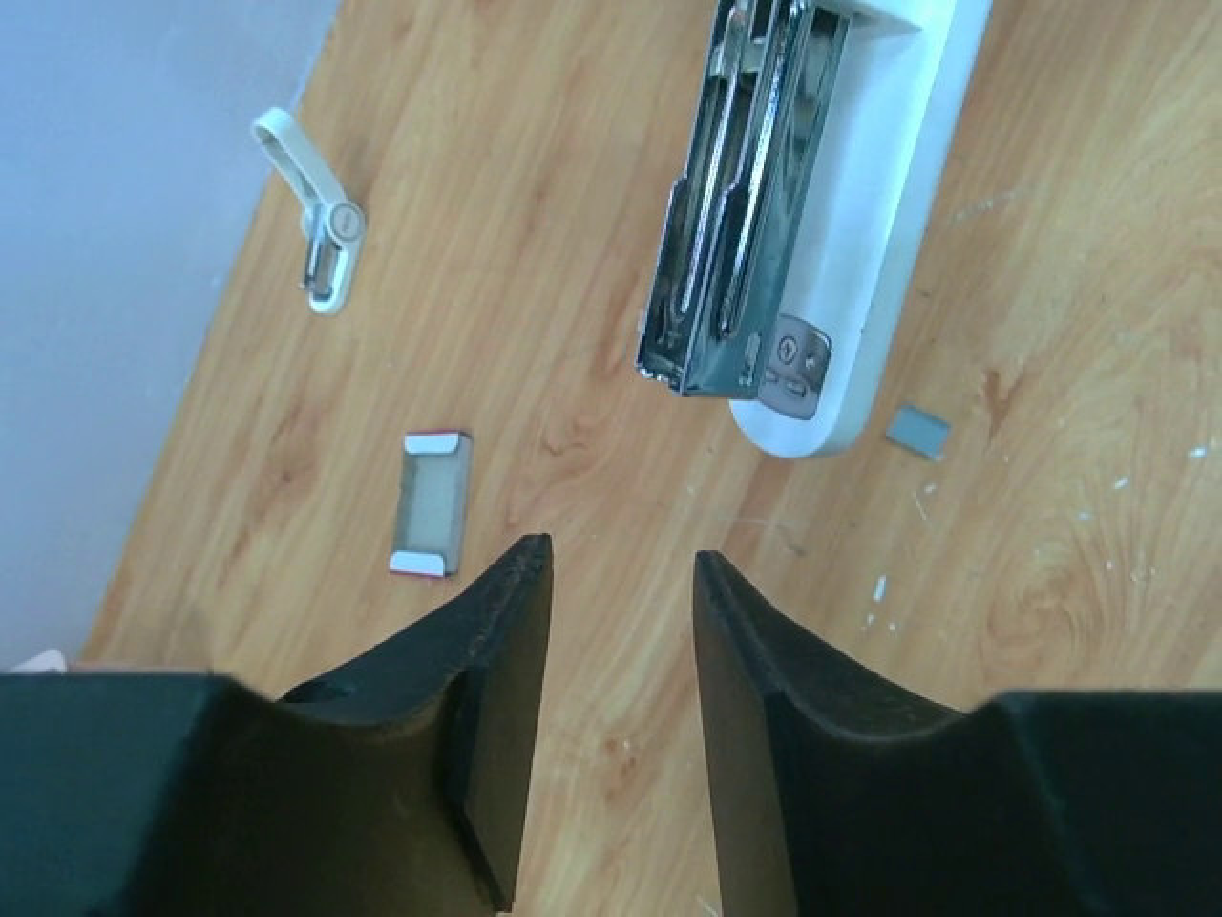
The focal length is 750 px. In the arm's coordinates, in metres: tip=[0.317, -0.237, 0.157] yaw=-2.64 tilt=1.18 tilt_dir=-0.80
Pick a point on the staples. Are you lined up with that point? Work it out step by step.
Staples: at (917, 430)
Going straight down, the gripper lands at: (844, 598)
Error right in the picture ~ 0.029 m
Error up in the picture ~ 0.056 m
Picture right, in the arm's axes = (cos(yaw), sin(yaw)) = (cos(-2.64), sin(-2.64)) = (-0.877, -0.481)
Picture up, in the arm's axes = (-sin(yaw), cos(yaw)) = (0.481, -0.877)
Move = error right * picture right + error up * picture up = 0.029 * (-0.877, -0.481) + 0.056 * (0.481, -0.877) = (0.002, -0.063) m
Target = tip + move = (0.317, -0.237) + (0.002, -0.063) = (0.319, -0.300) m
Distance to move = sqrt(0.002**2 + (-0.063)**2) = 0.063 m
Lined up (within 0.02 m)? 0.063 >= 0.02, so no
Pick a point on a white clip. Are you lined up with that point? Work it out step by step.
White clip: at (308, 191)
Going straight down, the gripper lands at: (844, 598)
Error right in the picture ~ -0.291 m
Error up in the picture ~ 0.237 m
Picture right, in the arm's axes = (cos(yaw), sin(yaw)) = (cos(-2.64), sin(-2.64)) = (-0.877, -0.481)
Picture up, in the arm's axes = (-sin(yaw), cos(yaw)) = (0.481, -0.877)
Move = error right * picture right + error up * picture up = -0.291 * (-0.877, -0.481) + 0.237 * (0.481, -0.877) = (0.369, -0.068) m
Target = tip + move = (0.317, -0.237) + (0.369, -0.068) = (0.686, -0.305) m
Distance to move = sqrt(0.369**2 + (-0.068)**2) = 0.375 m
Lined up (within 0.02 m)? 0.375 >= 0.02, so no
